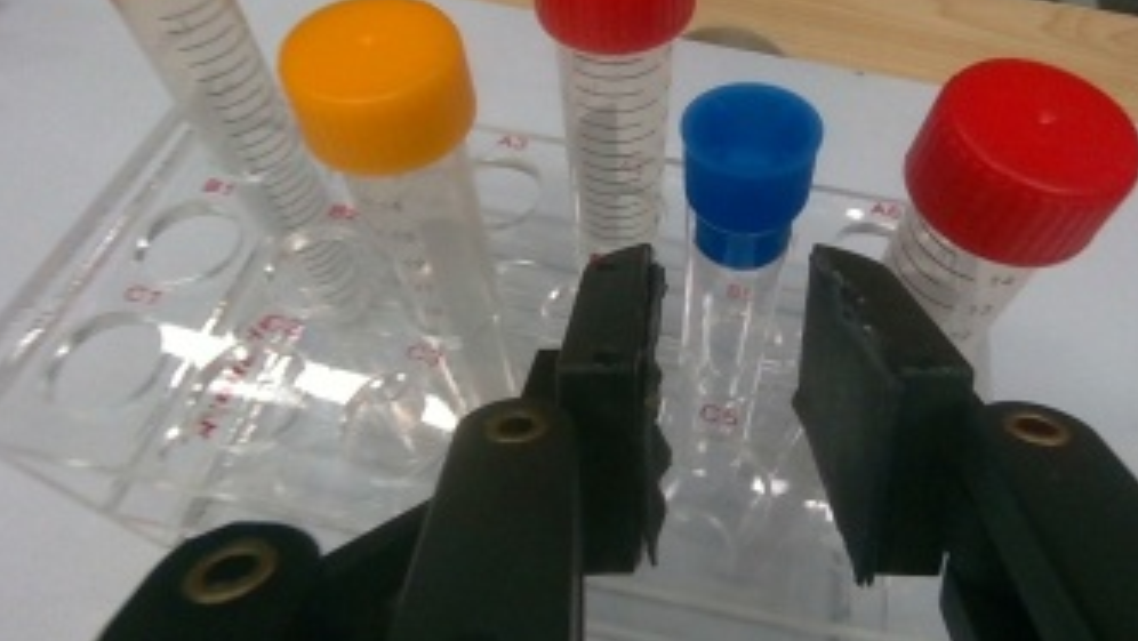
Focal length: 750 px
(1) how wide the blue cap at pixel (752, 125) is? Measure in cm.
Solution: 1.2 centimeters.
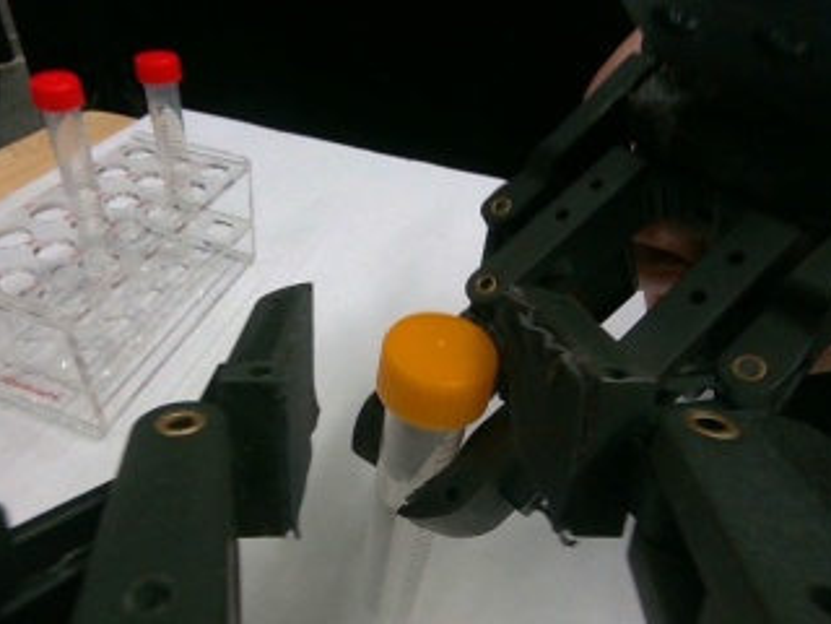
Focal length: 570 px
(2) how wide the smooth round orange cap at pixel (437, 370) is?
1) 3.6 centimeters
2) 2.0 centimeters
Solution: 2)
